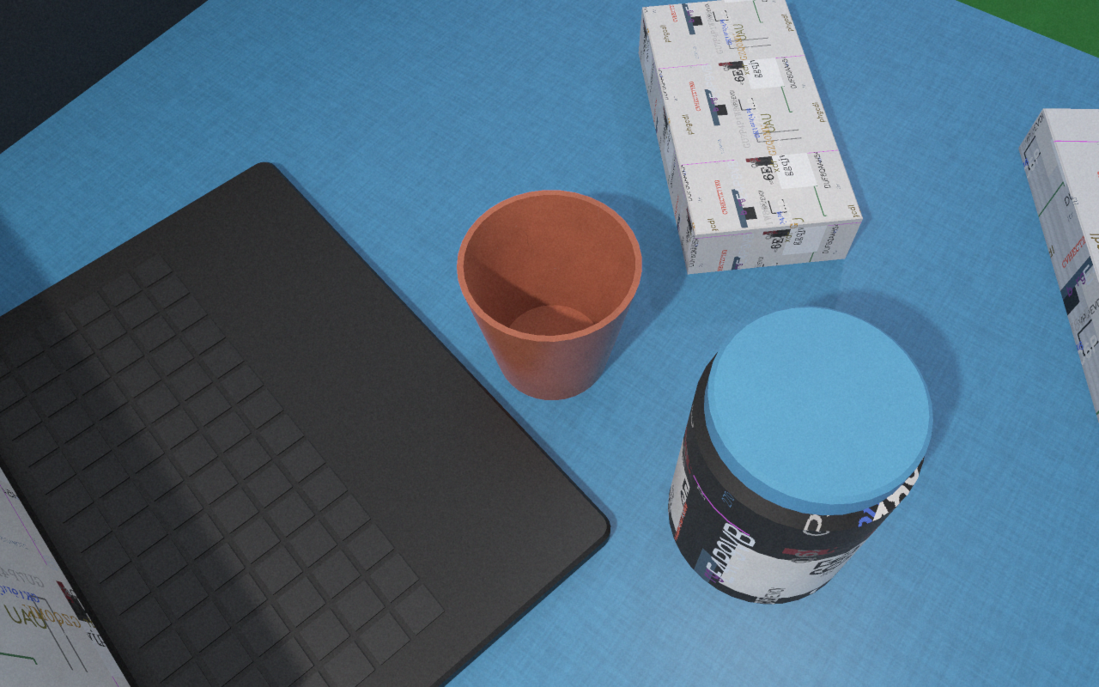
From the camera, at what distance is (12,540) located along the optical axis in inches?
15.13

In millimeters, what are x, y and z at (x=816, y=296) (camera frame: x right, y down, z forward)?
(147, -26, 494)

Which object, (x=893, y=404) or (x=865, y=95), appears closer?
(x=893, y=404)

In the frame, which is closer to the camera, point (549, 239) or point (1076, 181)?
point (549, 239)

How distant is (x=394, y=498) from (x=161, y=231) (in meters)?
0.219

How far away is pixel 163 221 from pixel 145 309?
6.1 cm

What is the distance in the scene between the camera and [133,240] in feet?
1.668

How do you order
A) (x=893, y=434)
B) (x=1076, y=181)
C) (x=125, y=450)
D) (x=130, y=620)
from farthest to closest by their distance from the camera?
(x=1076, y=181)
(x=125, y=450)
(x=130, y=620)
(x=893, y=434)

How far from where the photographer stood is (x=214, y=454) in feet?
1.442

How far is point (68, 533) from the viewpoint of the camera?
422 mm

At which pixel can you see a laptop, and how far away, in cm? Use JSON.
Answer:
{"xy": [259, 470], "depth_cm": 43.6}

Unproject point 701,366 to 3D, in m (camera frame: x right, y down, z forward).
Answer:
(0.080, 0.012, 0.473)

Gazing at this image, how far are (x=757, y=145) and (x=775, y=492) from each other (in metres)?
0.254

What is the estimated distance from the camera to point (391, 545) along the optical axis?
0.414m

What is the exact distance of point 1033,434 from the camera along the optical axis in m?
0.449

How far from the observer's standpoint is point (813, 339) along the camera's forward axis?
33.3 cm

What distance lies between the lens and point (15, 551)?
14.94 inches

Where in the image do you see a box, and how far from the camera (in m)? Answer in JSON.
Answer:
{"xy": [743, 137], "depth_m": 0.503}

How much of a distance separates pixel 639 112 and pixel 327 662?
36.9 centimetres
